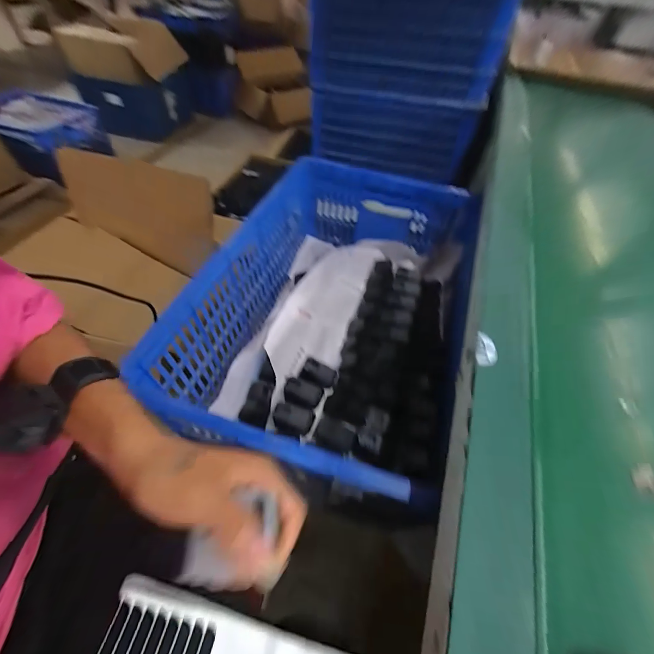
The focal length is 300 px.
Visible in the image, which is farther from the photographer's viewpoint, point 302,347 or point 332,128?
point 332,128

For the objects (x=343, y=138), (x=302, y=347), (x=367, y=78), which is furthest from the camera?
(x=343, y=138)

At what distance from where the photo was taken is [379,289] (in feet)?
2.154

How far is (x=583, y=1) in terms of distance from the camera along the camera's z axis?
1191 millimetres

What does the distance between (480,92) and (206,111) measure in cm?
210.8

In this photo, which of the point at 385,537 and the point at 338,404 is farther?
the point at 385,537

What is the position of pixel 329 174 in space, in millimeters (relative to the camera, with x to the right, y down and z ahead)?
(8, -392, 782)

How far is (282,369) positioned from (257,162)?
1.374 meters

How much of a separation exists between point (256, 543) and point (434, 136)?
1.264 meters

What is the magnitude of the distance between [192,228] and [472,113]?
1.095 m

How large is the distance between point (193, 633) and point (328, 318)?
49.4 cm

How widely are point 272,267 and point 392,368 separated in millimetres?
379

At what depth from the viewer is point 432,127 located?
1.043 m

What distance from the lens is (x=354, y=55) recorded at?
3.008 ft

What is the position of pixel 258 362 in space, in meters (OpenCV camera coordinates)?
(-0.140, 0.072, 0.623)

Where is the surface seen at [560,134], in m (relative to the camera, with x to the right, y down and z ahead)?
(0.803, -0.662, 1.048)

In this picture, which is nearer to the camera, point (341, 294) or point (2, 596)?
point (2, 596)

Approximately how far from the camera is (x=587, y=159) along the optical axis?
1.067 m

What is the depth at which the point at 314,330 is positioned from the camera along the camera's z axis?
631 millimetres

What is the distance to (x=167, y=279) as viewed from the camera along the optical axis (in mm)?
1112

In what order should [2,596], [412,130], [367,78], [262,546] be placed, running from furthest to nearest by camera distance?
[412,130] > [367,78] > [2,596] > [262,546]

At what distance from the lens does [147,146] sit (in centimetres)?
224.9

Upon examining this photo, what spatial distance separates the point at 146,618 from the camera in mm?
215
